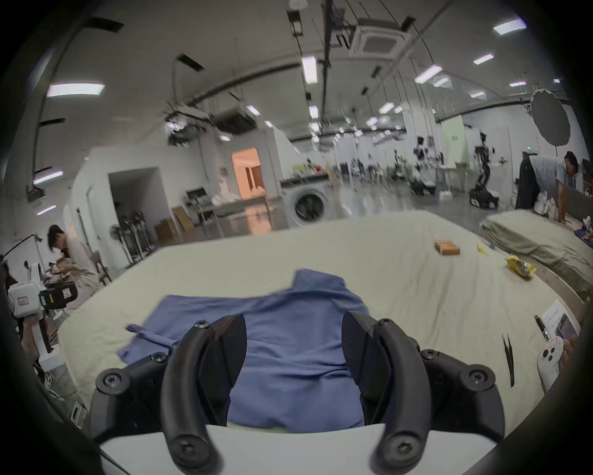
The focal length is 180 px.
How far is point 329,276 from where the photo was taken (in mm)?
438

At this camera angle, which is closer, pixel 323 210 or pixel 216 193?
pixel 323 210

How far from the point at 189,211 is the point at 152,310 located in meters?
6.130

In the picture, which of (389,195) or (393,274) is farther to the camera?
(389,195)

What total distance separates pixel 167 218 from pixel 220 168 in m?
2.927

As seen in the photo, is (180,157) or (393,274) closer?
(393,274)

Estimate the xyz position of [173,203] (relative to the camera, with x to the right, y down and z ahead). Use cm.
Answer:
(-404.8, -113.5, 480.3)

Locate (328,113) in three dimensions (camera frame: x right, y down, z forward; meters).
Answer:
(1.587, -6.211, 7.287)

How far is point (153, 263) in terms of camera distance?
0.904m

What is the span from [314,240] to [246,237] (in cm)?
44.2

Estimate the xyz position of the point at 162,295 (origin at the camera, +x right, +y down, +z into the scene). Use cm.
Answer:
(-52.0, 22.3, 53.0)

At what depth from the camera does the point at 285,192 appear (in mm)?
2013

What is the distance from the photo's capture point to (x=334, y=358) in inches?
9.31

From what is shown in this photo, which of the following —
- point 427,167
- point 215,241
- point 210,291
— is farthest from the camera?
point 427,167

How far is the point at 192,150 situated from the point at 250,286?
7.379 meters

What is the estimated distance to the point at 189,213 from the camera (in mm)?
5502

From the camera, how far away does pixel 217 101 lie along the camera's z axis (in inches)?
214.42

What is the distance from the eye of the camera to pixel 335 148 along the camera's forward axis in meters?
7.404

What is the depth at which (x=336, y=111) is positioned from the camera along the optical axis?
23.626 feet

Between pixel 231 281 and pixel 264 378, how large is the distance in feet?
1.299

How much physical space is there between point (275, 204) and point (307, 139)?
4060 mm

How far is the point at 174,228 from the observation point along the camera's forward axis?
4771 millimetres

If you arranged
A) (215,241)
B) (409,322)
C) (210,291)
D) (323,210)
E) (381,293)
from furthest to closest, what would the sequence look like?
(323,210)
(215,241)
(210,291)
(381,293)
(409,322)
